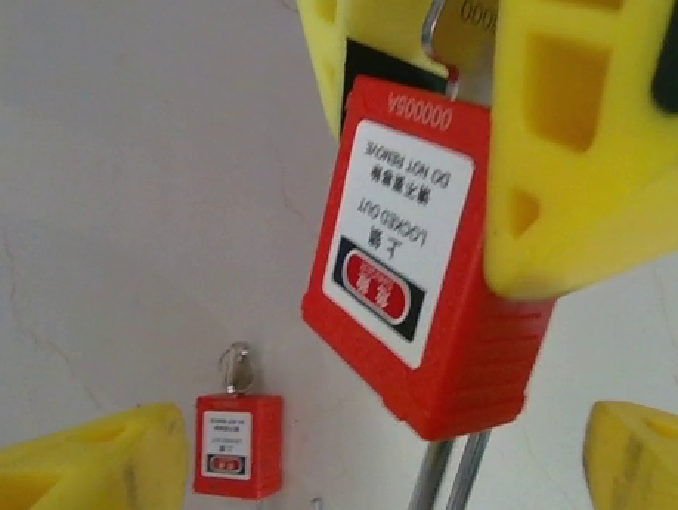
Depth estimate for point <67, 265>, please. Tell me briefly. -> About 38.0 cm from the camera.
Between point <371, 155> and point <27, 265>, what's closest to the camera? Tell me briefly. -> Point <371, 155> sits closer.
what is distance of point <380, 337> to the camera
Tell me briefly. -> Estimated at 8.6 cm.
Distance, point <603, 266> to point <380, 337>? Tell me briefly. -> Around 3.4 cm.
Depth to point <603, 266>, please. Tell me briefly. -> Approximately 6.4 cm.
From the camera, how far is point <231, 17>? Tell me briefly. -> I'd estimate 35.1 cm.
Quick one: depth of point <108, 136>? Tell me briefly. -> About 38.1 cm from the camera.
